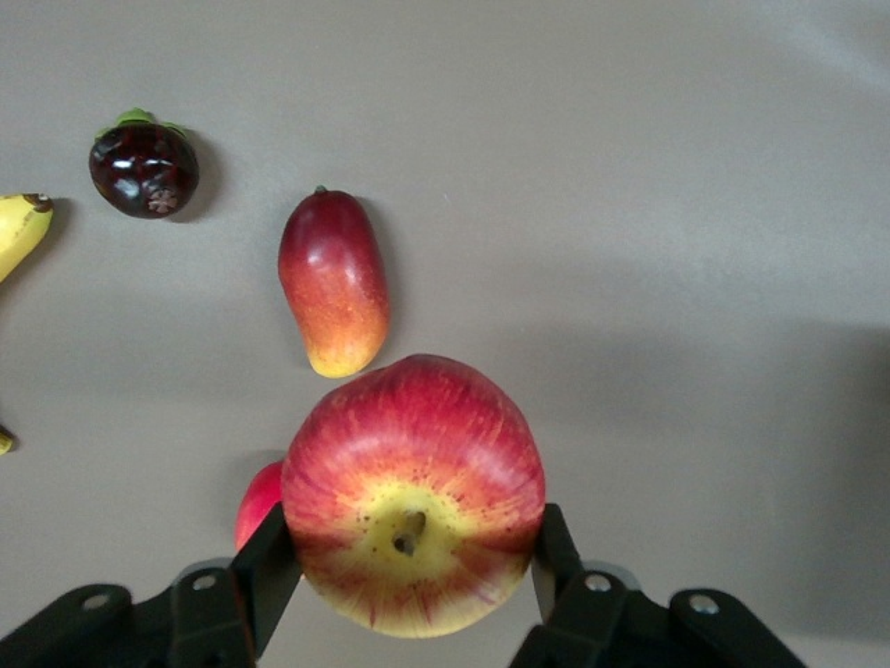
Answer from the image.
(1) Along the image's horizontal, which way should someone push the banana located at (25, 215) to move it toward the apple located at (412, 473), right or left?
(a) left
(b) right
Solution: b
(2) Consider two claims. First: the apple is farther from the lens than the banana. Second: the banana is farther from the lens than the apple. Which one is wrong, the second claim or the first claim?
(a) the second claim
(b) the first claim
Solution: b
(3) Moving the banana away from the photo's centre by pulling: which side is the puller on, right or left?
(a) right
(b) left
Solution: b
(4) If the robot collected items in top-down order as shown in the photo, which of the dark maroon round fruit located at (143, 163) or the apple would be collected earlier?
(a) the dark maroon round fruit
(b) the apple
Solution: a
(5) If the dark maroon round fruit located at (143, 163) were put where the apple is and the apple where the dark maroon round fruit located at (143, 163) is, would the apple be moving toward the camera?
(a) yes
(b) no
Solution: b
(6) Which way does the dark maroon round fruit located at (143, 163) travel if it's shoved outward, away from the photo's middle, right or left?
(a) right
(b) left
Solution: b
